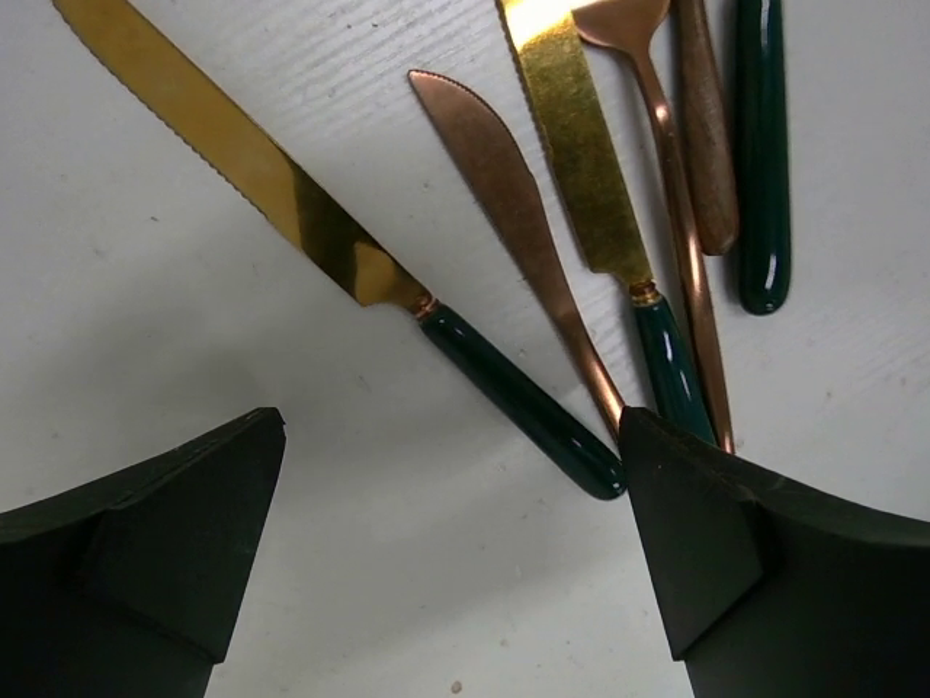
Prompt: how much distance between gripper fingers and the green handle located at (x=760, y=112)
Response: 10.9 cm

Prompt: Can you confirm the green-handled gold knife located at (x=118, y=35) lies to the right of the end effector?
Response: No

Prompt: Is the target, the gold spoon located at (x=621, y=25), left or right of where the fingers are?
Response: Right

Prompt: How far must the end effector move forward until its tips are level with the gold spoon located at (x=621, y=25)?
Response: 5.9 cm

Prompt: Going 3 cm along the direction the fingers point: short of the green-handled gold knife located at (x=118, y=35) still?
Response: Yes

